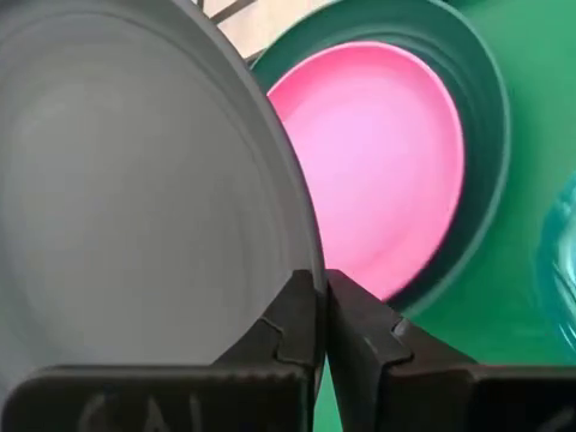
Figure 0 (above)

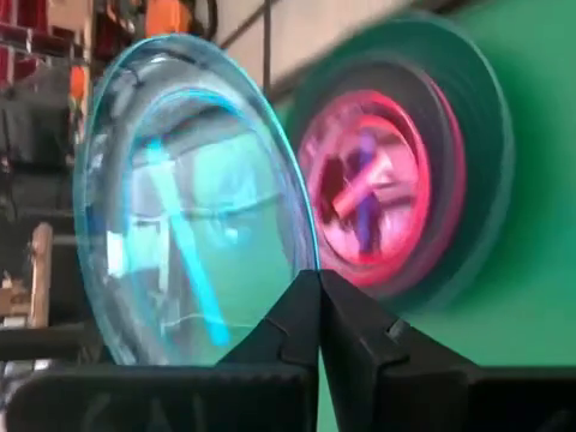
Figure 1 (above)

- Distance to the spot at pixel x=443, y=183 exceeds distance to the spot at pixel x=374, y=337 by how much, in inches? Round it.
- Approximately 7 inches.
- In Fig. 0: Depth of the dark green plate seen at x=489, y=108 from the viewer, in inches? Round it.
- The camera is 9 inches from the dark green plate seen at x=489, y=108.
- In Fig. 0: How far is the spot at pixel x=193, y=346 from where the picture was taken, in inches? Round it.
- Estimated at 5 inches.
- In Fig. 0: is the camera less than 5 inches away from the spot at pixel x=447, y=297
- no
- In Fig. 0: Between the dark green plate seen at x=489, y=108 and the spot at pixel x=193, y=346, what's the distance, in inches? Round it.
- About 8 inches apart.
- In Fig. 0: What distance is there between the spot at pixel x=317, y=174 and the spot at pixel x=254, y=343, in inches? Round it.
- I'd say 9 inches.
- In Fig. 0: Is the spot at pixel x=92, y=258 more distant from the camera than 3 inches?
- yes
